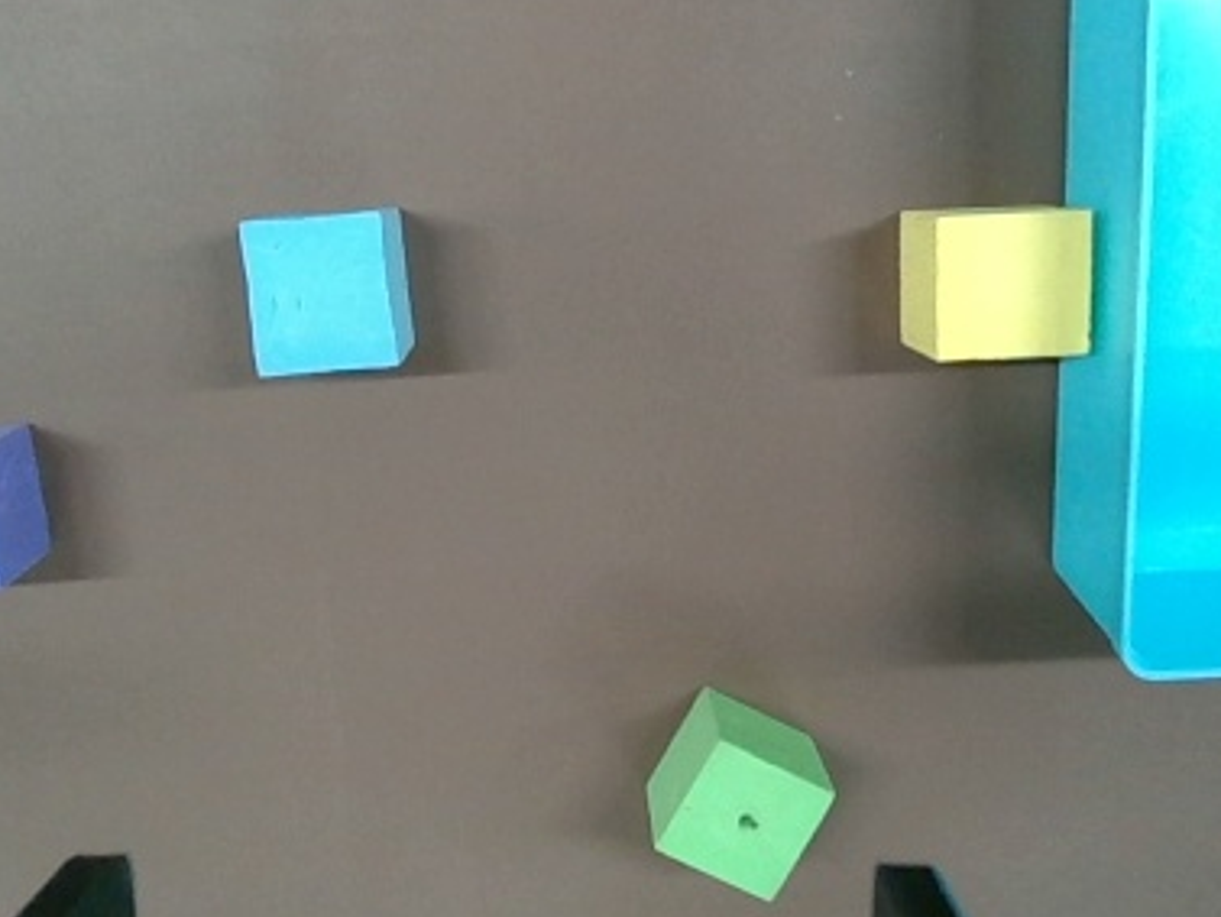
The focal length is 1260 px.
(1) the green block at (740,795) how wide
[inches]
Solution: 3.1 in.
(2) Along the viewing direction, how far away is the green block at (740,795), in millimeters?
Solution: 551 mm.
